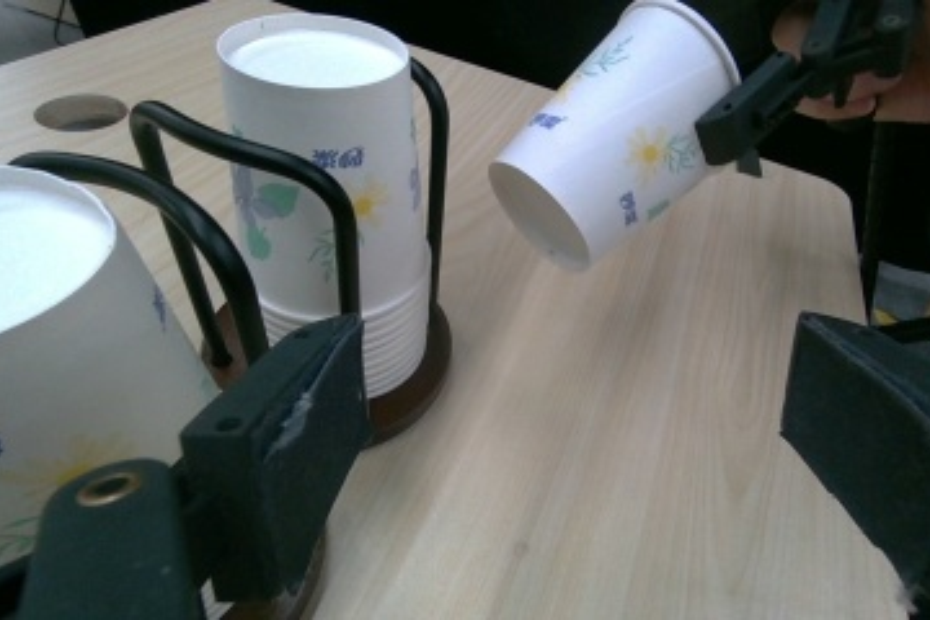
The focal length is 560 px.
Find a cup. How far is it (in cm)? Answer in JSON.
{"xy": [600, 161], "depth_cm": 19.0}
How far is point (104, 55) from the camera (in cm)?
41.7
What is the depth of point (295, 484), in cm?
7.2
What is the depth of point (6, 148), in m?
0.32
